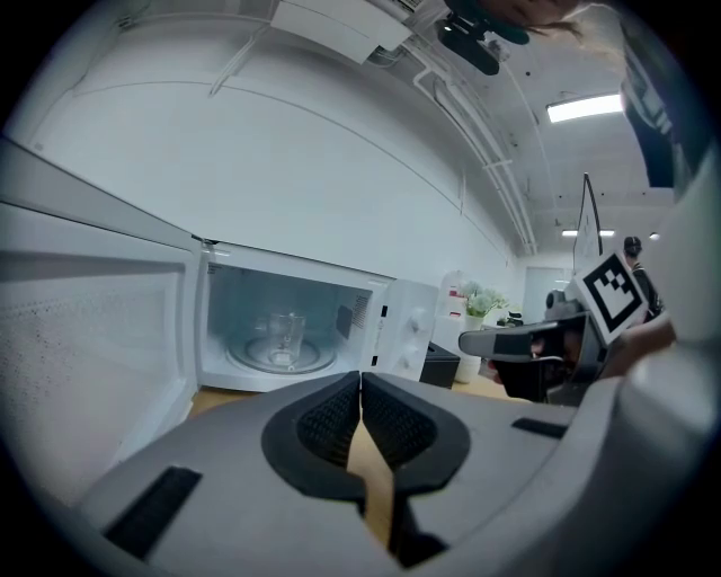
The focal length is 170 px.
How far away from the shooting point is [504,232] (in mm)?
2912

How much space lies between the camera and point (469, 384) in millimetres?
414

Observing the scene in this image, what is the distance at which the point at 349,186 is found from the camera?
1.09 m

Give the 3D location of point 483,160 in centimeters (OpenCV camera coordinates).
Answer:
(157.9, -161.2, 155.9)

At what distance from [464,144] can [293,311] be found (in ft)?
10.37

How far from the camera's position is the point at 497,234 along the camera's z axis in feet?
8.71

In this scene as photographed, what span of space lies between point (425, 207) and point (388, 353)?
1629mm

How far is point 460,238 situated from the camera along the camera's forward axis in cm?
190.0

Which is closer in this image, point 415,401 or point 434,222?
point 415,401

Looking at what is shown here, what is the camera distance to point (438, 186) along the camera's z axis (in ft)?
5.40

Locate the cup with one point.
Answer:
[285,335]

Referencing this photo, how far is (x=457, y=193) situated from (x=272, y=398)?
2588 mm

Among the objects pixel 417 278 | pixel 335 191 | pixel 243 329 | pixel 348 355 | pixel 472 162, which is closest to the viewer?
pixel 348 355

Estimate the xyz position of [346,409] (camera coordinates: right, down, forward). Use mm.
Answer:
(-7, 69, 84)

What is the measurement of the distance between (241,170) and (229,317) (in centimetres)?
86.9

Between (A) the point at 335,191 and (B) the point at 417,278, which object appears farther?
(B) the point at 417,278

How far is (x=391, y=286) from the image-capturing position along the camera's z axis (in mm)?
330

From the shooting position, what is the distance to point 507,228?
306.1cm
